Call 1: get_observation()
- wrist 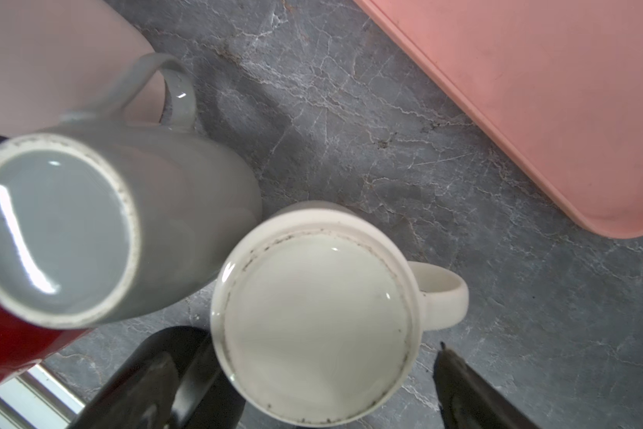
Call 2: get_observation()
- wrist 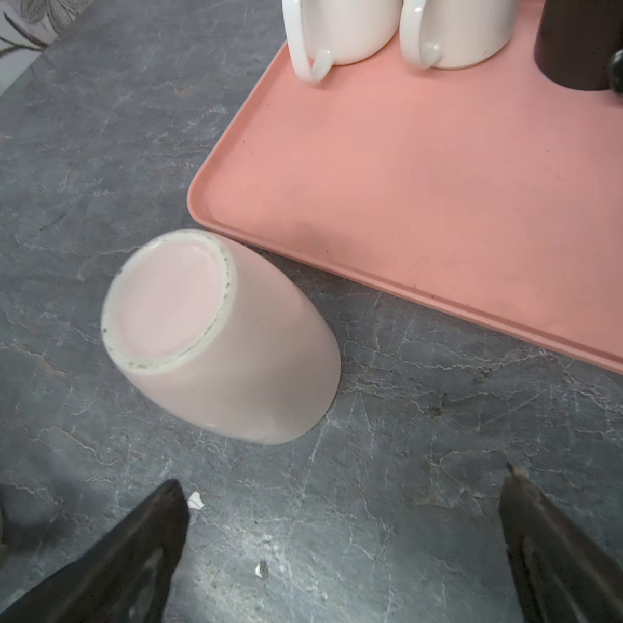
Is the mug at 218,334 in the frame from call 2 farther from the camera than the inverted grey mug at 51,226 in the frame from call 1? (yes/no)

yes

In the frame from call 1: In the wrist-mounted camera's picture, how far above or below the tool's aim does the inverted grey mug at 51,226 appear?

5 cm up

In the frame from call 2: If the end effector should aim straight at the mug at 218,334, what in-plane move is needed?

4 cm left, 3 cm up

